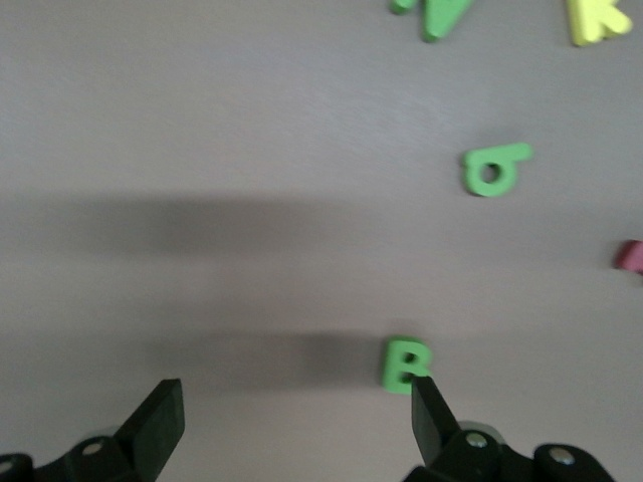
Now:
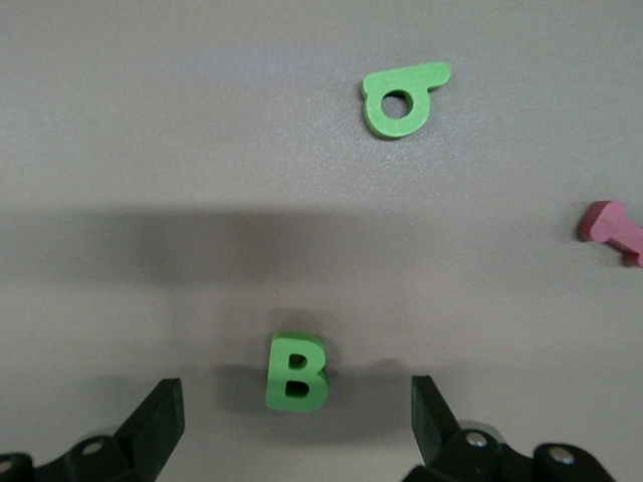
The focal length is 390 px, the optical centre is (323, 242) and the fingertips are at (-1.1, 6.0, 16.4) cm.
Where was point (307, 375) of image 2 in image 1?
[417, 368]
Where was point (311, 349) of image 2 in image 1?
[422, 350]
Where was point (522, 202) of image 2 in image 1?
[574, 241]
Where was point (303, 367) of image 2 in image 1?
[414, 362]
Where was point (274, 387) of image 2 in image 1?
[391, 375]
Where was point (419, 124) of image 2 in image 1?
[506, 188]
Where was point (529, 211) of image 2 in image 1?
[579, 248]
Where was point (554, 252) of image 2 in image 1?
[595, 277]
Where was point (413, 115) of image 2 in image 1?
[503, 183]
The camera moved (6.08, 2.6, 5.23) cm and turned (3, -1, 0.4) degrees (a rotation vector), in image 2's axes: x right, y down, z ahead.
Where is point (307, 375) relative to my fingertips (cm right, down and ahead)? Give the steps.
In image 1: (417, 368)
Lens distortion: small
Without the rotation = (417, 368) rotated by (-3, 1, -0.4) degrees = (427, 391)
Shift in x = 427 - 307 = 120 px
Pixels from centre = 427 - 323 = 104 px
Depth = (focal length * move right - pixels from centre * move ahead) / shift = (390 * 6.08 - 104 * 5.23) / 120 = (2371.2 - 543.92) / 120 = 1827.28 / 120 = 15.2 cm
Right of the camera = (x - centre x) * depth / focal length = (307 - 323) * 15.2 / 390 = -0.6 cm
Down from the camera = (y - centre y) * depth / focal length = (375 - 242) * 15.2 / 390 = 5.2 cm
From the fingertips = (right, down, depth) - fingertips = (-0.6, 5.2, 15.2) - (-1.1, 6.0, 16.4) = (0.5, -0.8, -1.2) cm
Between the fingers? yes
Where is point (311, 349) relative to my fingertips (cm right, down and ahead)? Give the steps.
In image 1: (422, 350)
Lens distortion: small
Without the rotation = (422, 350) rotated by (-3, 1, -0.4) degrees = (432, 372)
Shift in x = 432 - 311 = 121 px
Pixels from centre = 432 - 323 = 109 px
Depth = (focal length * move right - pixels from centre * move ahead) / shift = (390 * 6.08 - 109 * 5.23) / 121 = (2371.2 - 570.07) / 121 = 1801.13 / 121 = 14.9 cm
Right of the camera = (x - centre x) * depth / focal length = (311 - 323) * 14.9 / 390 = -0.5 cm
Down from the camera = (y - centre y) * depth / focal length = (349 - 242) * 14.9 / 390 = 4.1 cm
From the fingertips = (right, down, depth) - fingertips = (-0.5, 4.1, 14.9) - (-1.1, 6.0, 16.4) = (0.6, -1.9, -1.5) cm
Between the fingers? no
